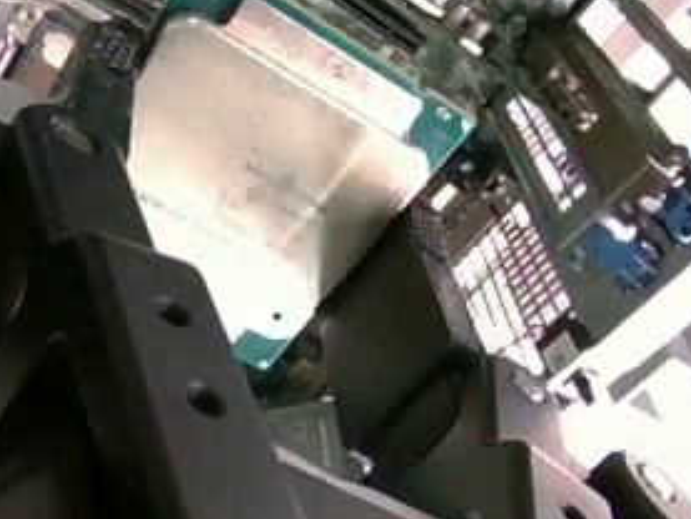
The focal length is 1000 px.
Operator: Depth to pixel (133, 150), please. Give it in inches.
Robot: 5.7 in.
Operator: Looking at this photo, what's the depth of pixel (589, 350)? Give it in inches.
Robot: 12.6 in.
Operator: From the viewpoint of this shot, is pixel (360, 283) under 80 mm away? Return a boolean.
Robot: False
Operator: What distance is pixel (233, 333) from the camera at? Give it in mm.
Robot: 164 mm.
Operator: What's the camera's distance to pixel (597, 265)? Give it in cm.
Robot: 35.0 cm.
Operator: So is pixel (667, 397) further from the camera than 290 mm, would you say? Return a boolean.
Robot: True
